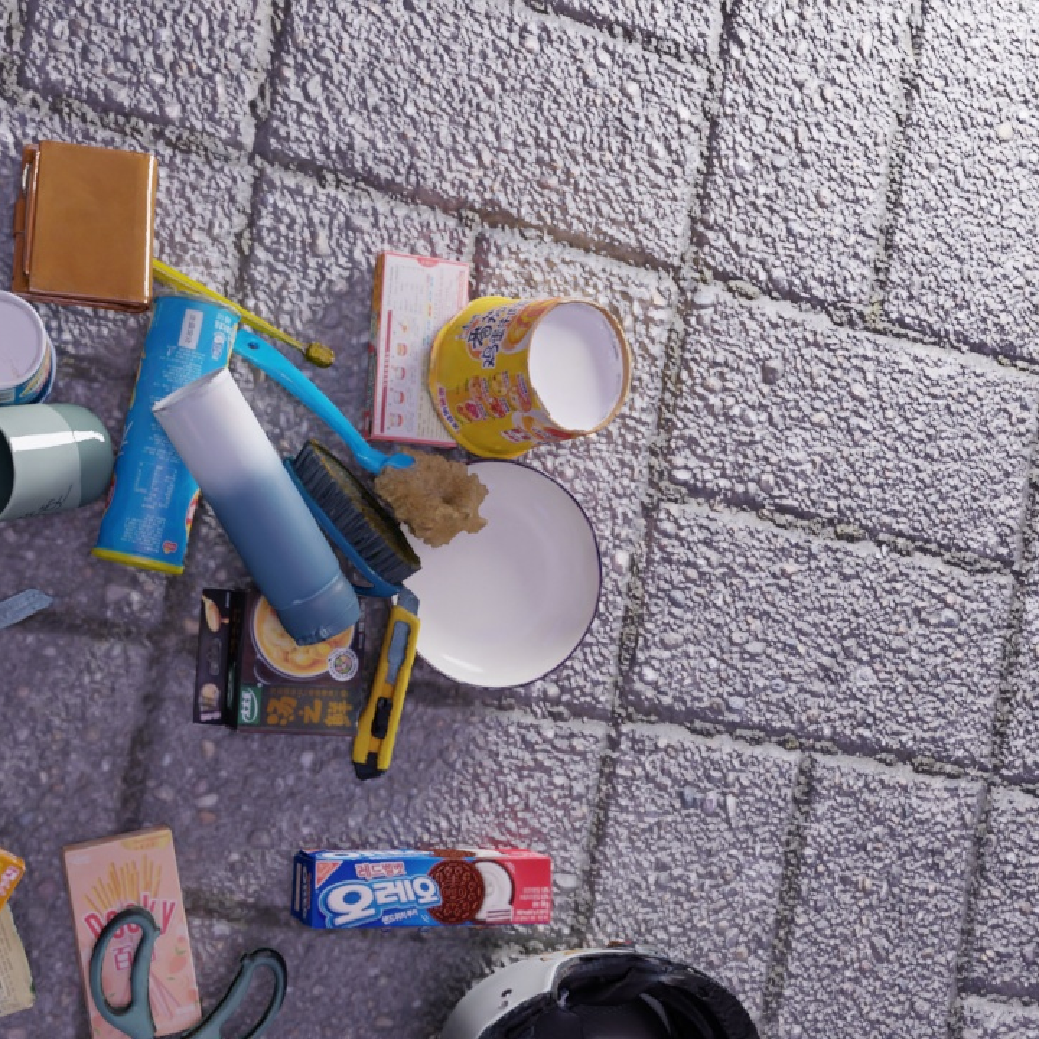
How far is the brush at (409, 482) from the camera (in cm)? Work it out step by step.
Edge pixels: (235, 337), (477, 532)
Actual size parallel to the image plane ≈ 24.7 cm
Size in pixels = √((477 − 235)² + (532 − 337)²) = 311 px
Focal length ≈ 1320 px
Depth = focal length × actual size ÷ size in pixels = 1320 × 24.7 ÷ 311 = 104.8 cm
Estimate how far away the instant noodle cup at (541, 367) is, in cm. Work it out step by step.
Edge pixels: (428, 376), (630, 376)
Actual size parallel to the image plane ≈ 16.4 cm
Size in pixels = 630 − 428 = 202 px
Depth = focal length × actual size ÷ size in pixels = 1320 × 16.4 ÷ 202 = 107.2 cm
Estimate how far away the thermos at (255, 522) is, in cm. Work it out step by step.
Edge pixels: (186, 385), (338, 635)
Actual size parallel to the image plane ≈ 21.8 cm
Size in pixels = √((338 − 186)² + (635 − 385)²) = 293 px
Depth = focal length × actual size ÷ size in pixels = 1320 × 21.8 ÷ 293 = 98.2 cm
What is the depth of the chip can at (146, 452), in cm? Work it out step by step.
Edge pixels: (200, 298), (133, 566)
Actual size parallel to the image plane ≈ 21.4 cm
Size in pixels = √((200 − 133)² + (566 − 298)²) = 276 px
Depth = focal length × actual size ÷ size in pixels = 1320 × 21.4 ÷ 276 = 102.3 cm
